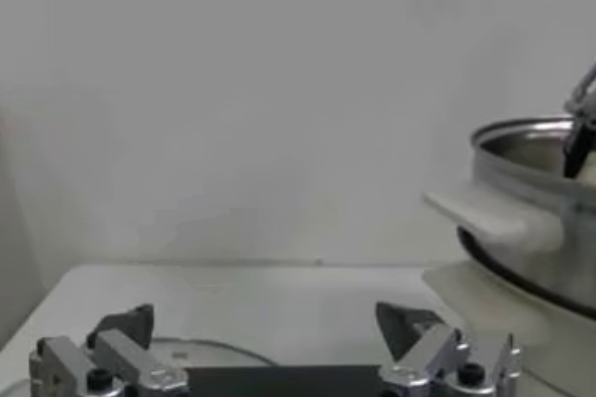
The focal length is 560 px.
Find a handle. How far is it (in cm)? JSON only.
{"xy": [499, 218], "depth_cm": 31.4}
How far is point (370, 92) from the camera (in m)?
0.67
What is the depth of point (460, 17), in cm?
63.3
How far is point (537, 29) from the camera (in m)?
0.63
